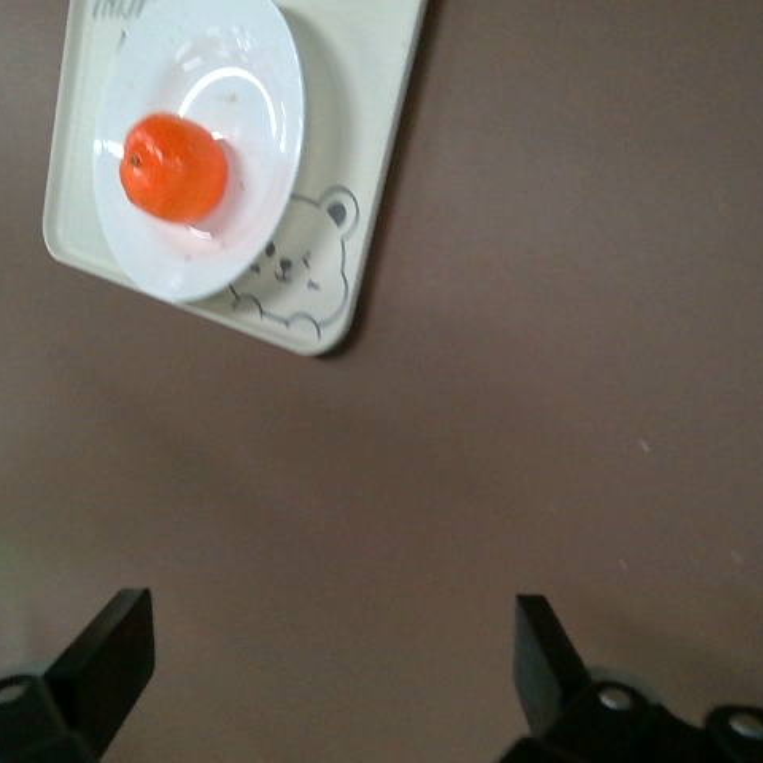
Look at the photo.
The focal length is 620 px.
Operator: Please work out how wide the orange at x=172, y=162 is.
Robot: around 0.070 m
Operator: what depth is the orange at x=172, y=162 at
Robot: around 0.407 m
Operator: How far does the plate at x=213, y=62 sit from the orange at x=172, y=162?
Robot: around 0.089 m
